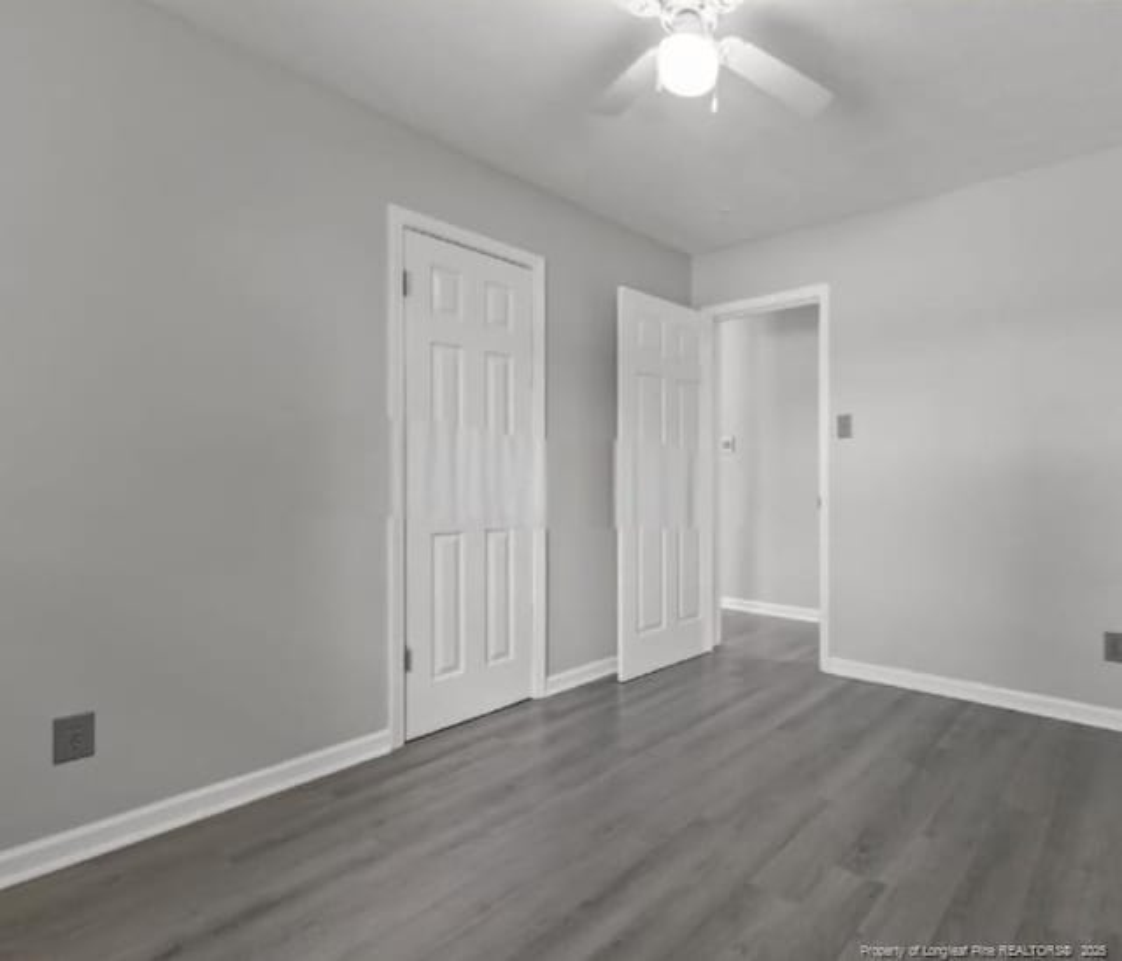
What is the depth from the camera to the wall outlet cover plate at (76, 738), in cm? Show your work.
Edge pixels: (73, 714), (73, 762)
Actual size across the view ≈ 13.5 cm
Size in the image = 762 - 714 = 48 px
Focal length ≈ 690 px
Depth = focal length * actual size / size in the image = 690 * 13.5 / 48 = 194.1 cm
